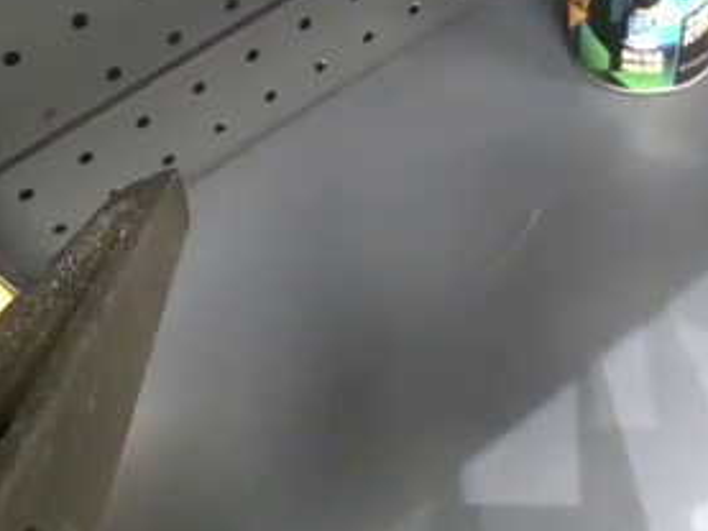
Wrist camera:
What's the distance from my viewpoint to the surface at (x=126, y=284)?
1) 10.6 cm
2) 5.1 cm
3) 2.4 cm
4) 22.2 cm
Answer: 1) 10.6 cm
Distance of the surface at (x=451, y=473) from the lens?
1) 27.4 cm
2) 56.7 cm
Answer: 1) 27.4 cm
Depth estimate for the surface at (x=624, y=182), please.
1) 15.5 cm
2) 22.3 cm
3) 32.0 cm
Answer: 3) 32.0 cm
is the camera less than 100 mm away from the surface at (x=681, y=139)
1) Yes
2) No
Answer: 2) No
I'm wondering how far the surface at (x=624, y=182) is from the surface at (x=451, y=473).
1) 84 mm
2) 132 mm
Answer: 2) 132 mm
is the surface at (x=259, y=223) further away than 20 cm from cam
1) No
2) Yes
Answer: 2) Yes
